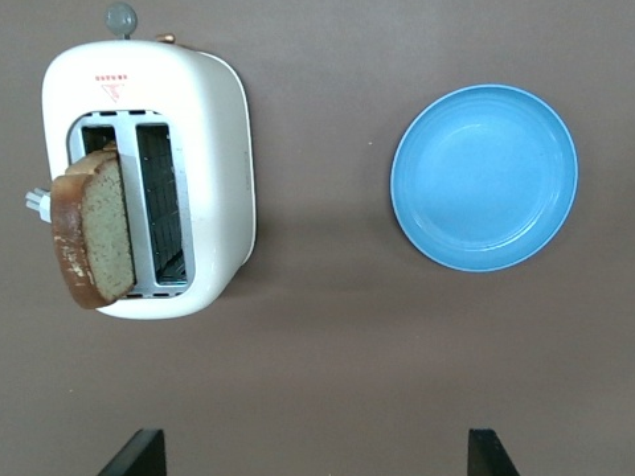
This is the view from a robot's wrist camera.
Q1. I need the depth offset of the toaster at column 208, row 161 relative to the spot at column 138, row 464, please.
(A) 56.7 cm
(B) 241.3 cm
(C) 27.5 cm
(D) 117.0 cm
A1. C

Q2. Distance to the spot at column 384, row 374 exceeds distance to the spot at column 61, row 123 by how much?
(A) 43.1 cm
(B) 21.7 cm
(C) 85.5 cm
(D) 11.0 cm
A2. B

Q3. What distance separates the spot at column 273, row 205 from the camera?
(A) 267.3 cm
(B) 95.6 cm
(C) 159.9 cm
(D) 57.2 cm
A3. D

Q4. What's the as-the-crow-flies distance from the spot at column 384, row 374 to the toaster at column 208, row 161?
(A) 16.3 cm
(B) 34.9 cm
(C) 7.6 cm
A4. B

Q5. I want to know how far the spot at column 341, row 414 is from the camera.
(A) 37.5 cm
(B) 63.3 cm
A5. B

